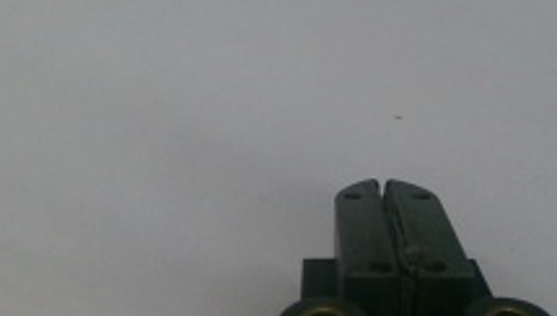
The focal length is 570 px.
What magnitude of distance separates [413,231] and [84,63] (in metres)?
0.104

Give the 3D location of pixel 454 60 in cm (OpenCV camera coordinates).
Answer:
(5.2, -2.8, 16.3)

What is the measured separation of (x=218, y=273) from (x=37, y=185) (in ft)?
0.151

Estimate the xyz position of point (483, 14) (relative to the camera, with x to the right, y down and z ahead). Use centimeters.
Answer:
(6.5, -4.5, 17.5)

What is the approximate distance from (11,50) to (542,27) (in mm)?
154

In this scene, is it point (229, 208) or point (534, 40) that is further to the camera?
point (534, 40)

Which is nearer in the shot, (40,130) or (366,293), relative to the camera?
(366,293)

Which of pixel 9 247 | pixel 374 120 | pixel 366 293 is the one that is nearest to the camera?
pixel 366 293

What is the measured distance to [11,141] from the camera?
5.43 inches

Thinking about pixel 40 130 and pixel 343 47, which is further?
pixel 343 47

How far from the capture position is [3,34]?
15.5 cm

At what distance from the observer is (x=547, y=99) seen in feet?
0.515

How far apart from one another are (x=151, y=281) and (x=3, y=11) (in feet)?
0.290

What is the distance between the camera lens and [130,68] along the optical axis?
0.500 feet

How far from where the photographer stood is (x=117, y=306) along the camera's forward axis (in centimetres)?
11.8

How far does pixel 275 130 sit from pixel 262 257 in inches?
1.37

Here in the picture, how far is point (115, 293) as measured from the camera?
0.119 metres

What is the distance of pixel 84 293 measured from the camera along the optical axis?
11.9cm

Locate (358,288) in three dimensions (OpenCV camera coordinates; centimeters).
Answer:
(1.1, 1.8, 7.4)

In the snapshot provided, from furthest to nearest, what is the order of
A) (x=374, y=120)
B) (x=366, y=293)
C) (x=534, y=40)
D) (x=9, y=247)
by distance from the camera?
(x=534, y=40)
(x=374, y=120)
(x=9, y=247)
(x=366, y=293)

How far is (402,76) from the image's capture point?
0.158 metres

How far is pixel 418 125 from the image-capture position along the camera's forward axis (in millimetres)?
149

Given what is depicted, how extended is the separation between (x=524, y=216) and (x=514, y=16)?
73mm
